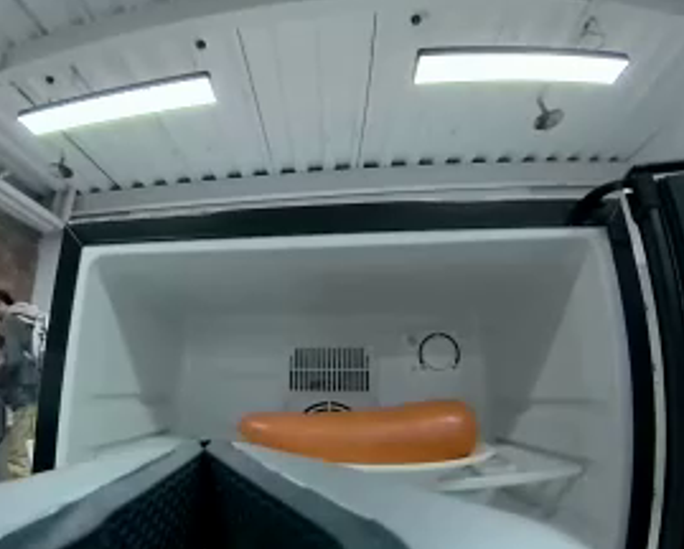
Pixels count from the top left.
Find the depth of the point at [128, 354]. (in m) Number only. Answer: 0.298
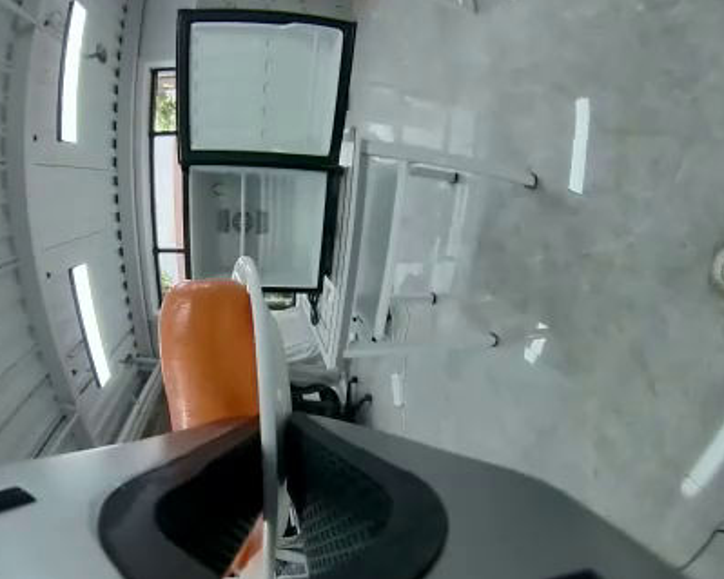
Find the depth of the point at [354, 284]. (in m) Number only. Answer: 0.936
